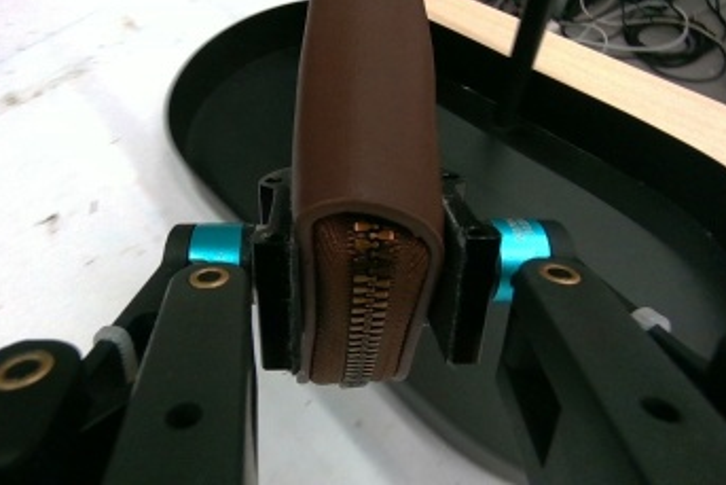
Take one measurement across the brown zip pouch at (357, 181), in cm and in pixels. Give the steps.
Actual size ≈ 2.9 cm
Edges: (295, 181), (439, 181)
Size in the image = 439 − 295 = 144 px
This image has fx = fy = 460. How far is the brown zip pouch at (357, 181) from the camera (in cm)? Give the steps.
Depth = focal length × actual size / size in the image = 460 × 2.9 / 144 = 9.3 cm
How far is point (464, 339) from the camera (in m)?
0.092
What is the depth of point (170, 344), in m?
0.060
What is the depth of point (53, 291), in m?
0.216
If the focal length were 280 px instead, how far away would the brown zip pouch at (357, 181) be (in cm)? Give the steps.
Depth = focal length × actual size / size in the image = 280 × 2.9 / 144 = 5.6 cm
